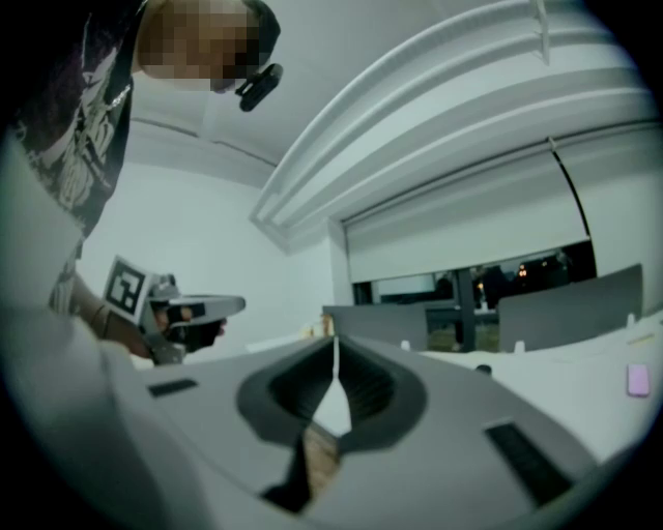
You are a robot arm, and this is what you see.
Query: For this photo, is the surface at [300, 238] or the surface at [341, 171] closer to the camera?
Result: surface at [341, 171]
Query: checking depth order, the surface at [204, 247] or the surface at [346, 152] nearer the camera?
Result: surface at [346, 152]
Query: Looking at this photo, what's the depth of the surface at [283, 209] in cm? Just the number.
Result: 190
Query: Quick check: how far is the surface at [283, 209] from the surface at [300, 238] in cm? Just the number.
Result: 52
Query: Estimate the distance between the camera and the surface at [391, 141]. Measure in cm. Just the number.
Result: 81
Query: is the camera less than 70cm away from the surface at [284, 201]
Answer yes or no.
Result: no
